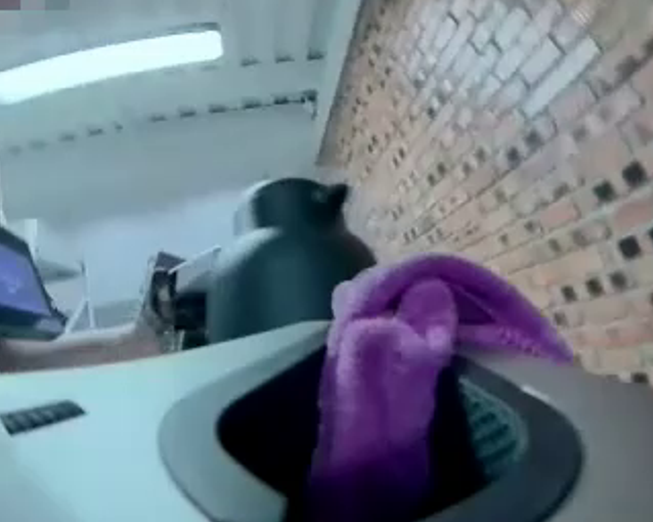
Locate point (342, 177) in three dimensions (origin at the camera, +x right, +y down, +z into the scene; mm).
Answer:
(100, -542, 1966)

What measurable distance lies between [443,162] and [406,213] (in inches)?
15.00

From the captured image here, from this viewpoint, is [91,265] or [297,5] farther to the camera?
[91,265]

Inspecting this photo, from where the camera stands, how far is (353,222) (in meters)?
2.035

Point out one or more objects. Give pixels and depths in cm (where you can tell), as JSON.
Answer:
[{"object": "kettle", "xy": [271, 252]}, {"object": "cloth", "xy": [398, 373], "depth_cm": 9.3}]

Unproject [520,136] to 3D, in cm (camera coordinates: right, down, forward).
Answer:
(47.2, -28.1, 61.0)

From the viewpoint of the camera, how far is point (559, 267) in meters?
0.642

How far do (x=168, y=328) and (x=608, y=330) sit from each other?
0.829 meters

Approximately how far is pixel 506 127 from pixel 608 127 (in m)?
0.273

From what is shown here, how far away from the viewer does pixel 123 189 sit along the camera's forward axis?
88.09 inches

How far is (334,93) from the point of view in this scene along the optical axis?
5.534 feet

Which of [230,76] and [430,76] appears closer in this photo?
[430,76]

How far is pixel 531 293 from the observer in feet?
2.501

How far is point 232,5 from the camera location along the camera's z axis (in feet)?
4.339

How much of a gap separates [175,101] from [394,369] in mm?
2454

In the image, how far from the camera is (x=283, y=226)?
0.226 metres

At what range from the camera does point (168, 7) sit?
1.226 metres

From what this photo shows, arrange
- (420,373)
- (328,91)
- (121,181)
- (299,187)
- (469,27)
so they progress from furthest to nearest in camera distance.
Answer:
(121,181) > (328,91) > (469,27) > (299,187) > (420,373)
